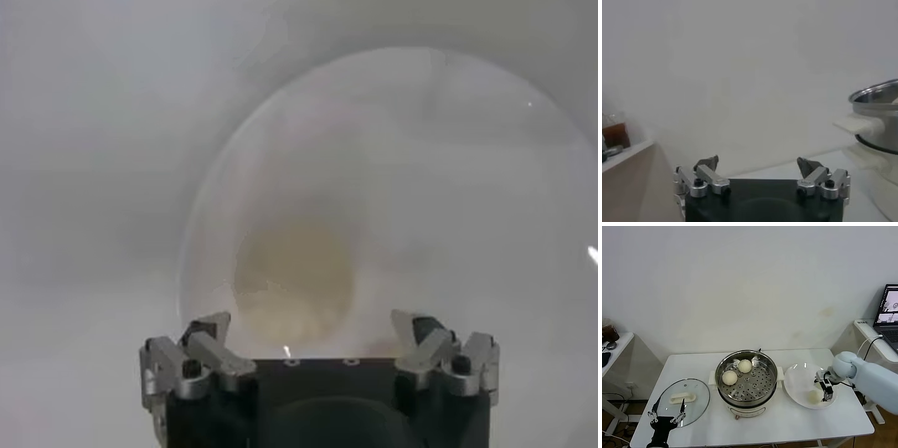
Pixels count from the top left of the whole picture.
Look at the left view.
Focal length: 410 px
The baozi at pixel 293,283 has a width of 8.2 centimetres.
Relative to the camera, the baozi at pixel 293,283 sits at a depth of 27.5 centimetres.
